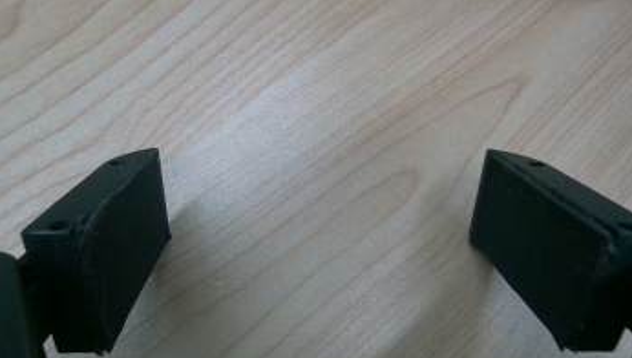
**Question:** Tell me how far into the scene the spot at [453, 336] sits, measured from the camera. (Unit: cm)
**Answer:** Close to 10.0 centimetres.

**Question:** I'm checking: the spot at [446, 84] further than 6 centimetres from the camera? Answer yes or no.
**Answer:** yes

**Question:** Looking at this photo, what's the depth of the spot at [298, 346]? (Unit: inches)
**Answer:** 3.8 inches from the camera.

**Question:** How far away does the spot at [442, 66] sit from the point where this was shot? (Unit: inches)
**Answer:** About 5.3 inches.

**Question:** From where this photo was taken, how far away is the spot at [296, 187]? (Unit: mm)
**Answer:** The camera is 114 millimetres from the spot at [296, 187].

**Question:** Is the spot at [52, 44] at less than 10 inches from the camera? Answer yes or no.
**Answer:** yes

